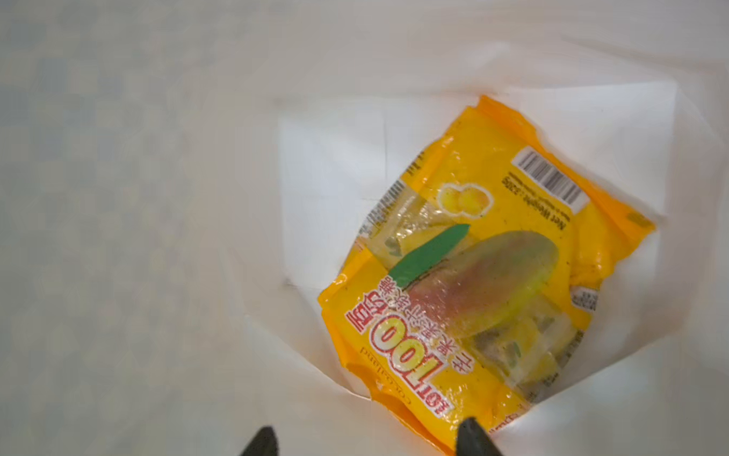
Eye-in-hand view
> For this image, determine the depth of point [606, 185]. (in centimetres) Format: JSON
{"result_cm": 21.7}
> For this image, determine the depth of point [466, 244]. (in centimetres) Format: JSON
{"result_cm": 21.6}
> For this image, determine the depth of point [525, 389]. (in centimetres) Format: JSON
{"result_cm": 20.3}
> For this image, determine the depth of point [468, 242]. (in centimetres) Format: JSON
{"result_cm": 21.6}
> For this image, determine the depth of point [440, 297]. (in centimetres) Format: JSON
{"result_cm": 21.4}
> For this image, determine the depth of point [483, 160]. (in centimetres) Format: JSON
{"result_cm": 21.9}
